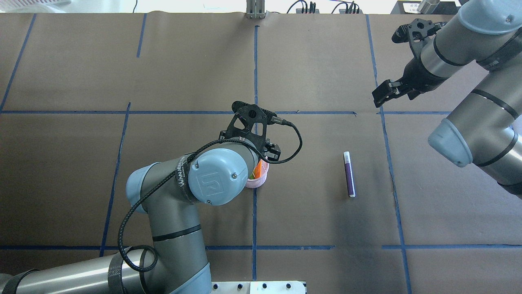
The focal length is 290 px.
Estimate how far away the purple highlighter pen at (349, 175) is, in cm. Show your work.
Actual size ≈ 13.5 cm
Edges: (346, 152), (352, 198)
Size in pixels = √((352 - 346)² + (198 - 152)²) = 46 px
Distance from the camera = focal length × actual size / size in pixels = 290 × 13.5 / 46 = 85.1 cm
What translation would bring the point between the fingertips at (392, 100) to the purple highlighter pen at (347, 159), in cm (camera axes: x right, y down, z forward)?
-7.3, 15.1, 13.1
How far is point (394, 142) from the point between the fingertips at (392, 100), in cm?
20.2
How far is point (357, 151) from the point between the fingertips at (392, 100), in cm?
20.2
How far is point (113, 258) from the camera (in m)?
0.442
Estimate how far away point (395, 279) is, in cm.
73.2
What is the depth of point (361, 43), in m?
0.993
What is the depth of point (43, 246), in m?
0.751
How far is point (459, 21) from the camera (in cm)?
43.6
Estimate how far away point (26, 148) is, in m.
0.851
